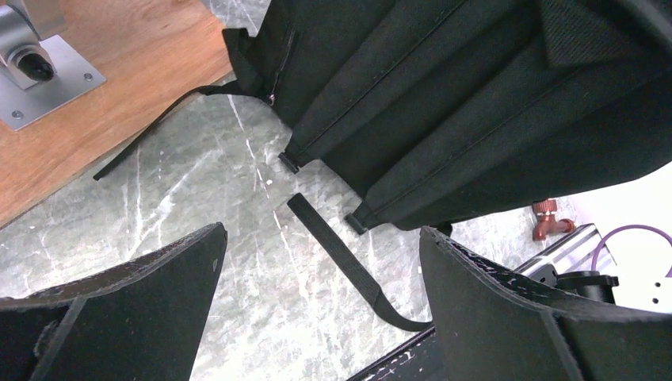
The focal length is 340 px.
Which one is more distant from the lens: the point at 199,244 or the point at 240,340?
point at 240,340

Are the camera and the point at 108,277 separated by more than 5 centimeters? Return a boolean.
True

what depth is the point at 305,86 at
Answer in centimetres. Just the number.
35.0

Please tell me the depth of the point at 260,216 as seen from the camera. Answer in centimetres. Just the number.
41.5

